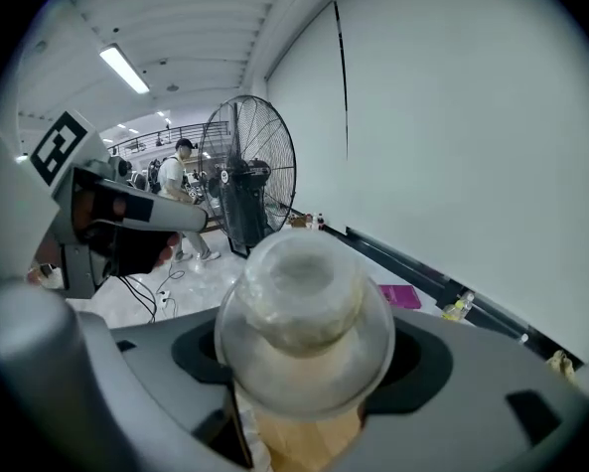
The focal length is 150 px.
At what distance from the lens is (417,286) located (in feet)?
2.471

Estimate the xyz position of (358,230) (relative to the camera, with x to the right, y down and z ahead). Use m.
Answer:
(0.445, -0.041, 0.998)

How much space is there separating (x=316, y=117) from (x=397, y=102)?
75.5 cm

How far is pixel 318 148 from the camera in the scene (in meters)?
1.170

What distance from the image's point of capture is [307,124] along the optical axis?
121.5 centimetres

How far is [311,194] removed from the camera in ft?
4.817

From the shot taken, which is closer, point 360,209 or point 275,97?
point 360,209

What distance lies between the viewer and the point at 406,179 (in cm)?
59.8

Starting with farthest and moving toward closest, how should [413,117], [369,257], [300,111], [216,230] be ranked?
[216,230]
[300,111]
[369,257]
[413,117]

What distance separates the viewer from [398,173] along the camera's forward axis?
24.70 inches

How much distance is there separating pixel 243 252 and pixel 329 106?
6.031 feet

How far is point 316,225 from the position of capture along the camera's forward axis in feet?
4.592

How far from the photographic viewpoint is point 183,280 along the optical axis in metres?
1.599

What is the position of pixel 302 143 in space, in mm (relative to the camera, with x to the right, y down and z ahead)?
(70, -935, 1372)

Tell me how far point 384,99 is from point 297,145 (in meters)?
1.068

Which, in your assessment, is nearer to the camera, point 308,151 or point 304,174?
point 308,151

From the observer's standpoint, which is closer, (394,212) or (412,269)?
(394,212)

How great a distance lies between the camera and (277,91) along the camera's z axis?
155.3 cm

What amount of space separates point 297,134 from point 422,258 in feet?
5.164

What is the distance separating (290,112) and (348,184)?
3.978ft

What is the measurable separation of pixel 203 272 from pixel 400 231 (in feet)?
6.788

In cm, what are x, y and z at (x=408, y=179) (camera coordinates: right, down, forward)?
(55.3, -27.5, 58.8)

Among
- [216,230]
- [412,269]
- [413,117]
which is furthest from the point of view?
[216,230]
